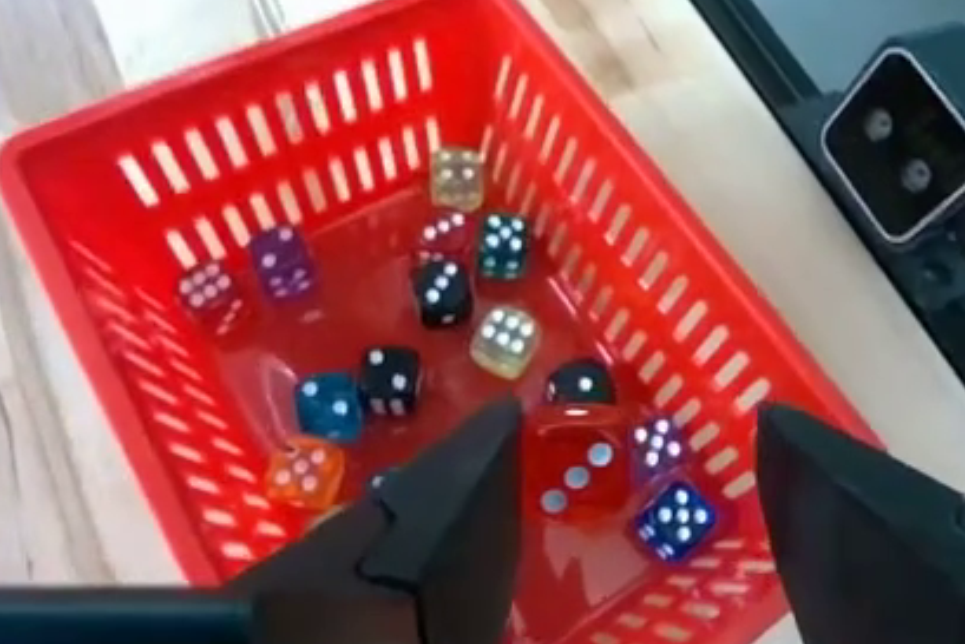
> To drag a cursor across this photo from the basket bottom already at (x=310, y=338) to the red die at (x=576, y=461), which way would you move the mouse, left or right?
right
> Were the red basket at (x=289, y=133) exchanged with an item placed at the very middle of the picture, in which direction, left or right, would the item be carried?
left
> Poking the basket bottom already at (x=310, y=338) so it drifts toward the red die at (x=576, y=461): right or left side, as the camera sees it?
left
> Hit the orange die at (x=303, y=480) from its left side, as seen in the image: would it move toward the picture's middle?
yes
